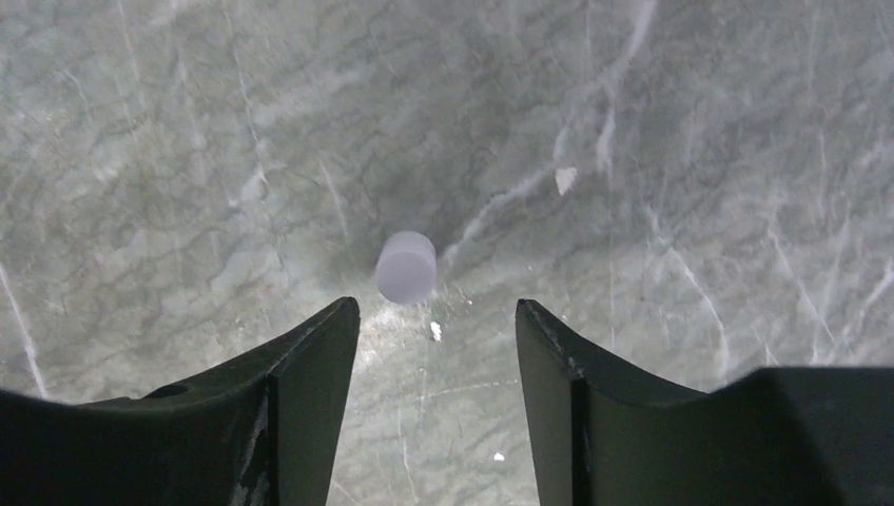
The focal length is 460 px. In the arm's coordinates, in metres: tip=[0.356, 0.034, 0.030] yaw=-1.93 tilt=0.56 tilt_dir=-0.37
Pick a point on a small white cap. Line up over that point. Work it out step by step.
Small white cap: at (406, 267)
Where the gripper would land: (439, 282)
Error right in the picture: about -0.010 m
Error up in the picture: about 0.012 m
Picture right, in the arm's axes = (cos(yaw), sin(yaw)) = (cos(-1.93), sin(-1.93)) = (-0.352, -0.936)
Picture up, in the arm's axes = (-sin(yaw), cos(yaw)) = (0.936, -0.352)
Move = error right * picture right + error up * picture up = -0.010 * (-0.352, -0.936) + 0.012 * (0.936, -0.352) = (0.015, 0.005) m
Goal = tip + move = (0.356, 0.034) + (0.015, 0.005) = (0.371, 0.039) m
Length of the move = sqrt(0.015^2 + 0.005^2) = 0.016 m
Lined up before moving (within 0.02 m)? 0.016 < 0.02, so yes
